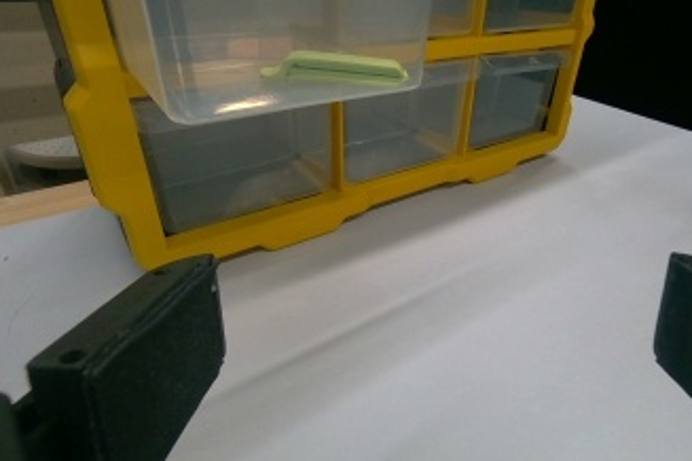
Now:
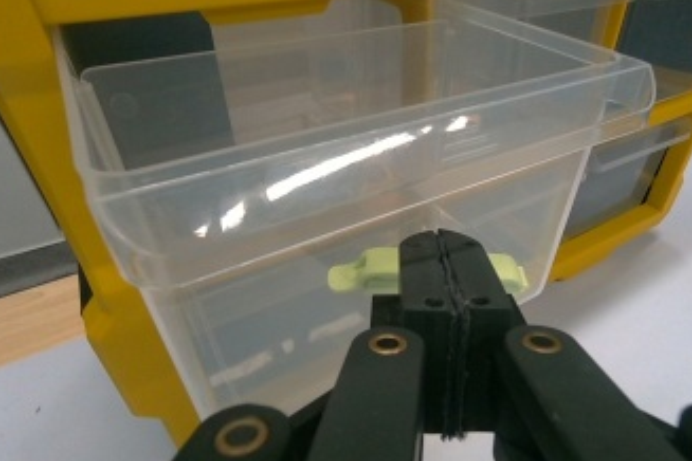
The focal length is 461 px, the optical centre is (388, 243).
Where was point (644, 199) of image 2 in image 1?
[543, 127]
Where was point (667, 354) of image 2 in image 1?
[555, 224]
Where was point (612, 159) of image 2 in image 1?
[503, 67]
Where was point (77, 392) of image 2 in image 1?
[42, 248]
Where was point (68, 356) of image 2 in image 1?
[34, 228]
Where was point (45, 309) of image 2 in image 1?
[9, 212]
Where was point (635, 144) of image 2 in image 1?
[522, 61]
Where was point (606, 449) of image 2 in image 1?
on the gripper
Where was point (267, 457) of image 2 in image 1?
on the gripper
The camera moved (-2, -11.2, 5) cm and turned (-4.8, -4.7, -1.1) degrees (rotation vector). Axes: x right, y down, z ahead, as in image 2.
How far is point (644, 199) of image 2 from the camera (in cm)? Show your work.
Match in image 1: (543, 127)
Lens distortion: small
Corrected for the turn = (543, 127) rotated by (4.8, 4.7, 1.1) degrees = (594, 84)
Disparity in y = 84 - 199 = -115 px
Pixels from centre = 84 - 243 = -159 px
Depth = (focal length * move down - pixels from centre * move ahead) / disparity = (461 * (-11.2) - (-159) * 5) / (-115) = (-5163.2 - (-795)) / (-115) = -4368.2 / (-115) = 38.0 cm
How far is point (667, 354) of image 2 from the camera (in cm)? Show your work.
Match in image 1: (555, 224)
Lens distortion: small
Corrected for the turn = (555, 224) rotated by (4.8, 4.7, 1.1) degrees = (601, 187)
Disparity in y = 187 - 354 = -167 px
Pixels from centre = 187 - 243 = -56 px
Depth = (focal length * move down - pixels from centre * move ahead) / disparity = (461 * (-11.2) - (-56) * 5) / (-167) = (-5163.2 - (-280)) / (-167) = -4883.2 / (-167) = 29.2 cm
